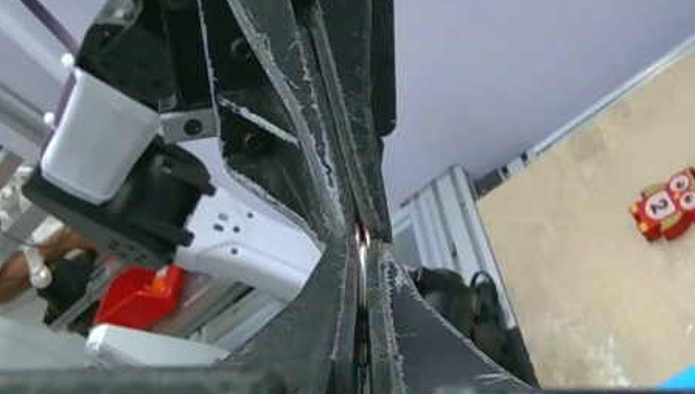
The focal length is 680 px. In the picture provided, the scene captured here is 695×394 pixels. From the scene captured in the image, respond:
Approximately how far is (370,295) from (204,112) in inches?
5.01

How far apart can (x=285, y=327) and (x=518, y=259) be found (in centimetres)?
66.5

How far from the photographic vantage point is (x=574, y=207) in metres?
0.714

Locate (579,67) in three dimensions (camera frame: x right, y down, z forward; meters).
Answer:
(0.277, -0.154, 0.792)

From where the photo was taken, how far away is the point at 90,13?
2.365 feet

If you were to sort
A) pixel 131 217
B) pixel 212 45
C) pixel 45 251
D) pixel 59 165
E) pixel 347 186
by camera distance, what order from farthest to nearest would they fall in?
pixel 45 251 > pixel 131 217 > pixel 59 165 > pixel 212 45 > pixel 347 186

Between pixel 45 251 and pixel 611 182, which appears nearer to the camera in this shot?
pixel 611 182

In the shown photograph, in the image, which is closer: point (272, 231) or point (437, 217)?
point (272, 231)

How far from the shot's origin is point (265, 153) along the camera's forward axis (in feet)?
0.691

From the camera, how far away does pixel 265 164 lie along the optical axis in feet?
0.683

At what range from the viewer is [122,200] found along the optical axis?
1.670ft

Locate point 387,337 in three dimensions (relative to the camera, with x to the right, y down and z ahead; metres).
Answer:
(0.006, 0.019, 0.092)

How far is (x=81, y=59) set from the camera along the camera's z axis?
1.132 feet

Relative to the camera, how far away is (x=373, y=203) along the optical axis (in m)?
0.158

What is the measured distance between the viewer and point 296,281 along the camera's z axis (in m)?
0.563

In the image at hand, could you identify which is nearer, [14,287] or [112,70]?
[112,70]

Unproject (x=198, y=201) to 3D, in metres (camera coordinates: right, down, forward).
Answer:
(-0.122, 0.003, 0.557)

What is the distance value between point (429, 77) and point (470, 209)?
0.168m

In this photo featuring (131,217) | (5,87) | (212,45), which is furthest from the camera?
(5,87)

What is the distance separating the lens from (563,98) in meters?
0.820

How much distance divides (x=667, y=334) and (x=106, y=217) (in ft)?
1.528

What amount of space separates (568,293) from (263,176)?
0.529 m

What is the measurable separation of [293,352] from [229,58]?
5.25 inches
